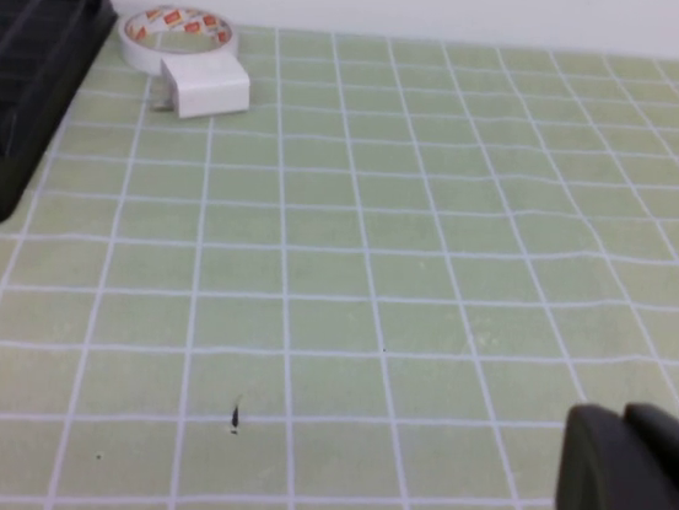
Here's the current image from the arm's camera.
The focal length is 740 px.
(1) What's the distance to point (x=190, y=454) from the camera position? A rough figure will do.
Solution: around 328mm
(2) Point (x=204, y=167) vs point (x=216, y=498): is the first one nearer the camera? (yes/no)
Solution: no
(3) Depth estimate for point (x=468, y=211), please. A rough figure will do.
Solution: around 490mm
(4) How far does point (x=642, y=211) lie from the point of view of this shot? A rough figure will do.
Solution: around 515mm
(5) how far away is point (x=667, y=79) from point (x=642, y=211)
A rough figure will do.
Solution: around 222mm
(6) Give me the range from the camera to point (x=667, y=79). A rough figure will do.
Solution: around 676mm
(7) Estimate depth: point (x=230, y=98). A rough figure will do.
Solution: around 536mm
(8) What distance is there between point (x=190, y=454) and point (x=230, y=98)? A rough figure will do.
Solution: around 289mm
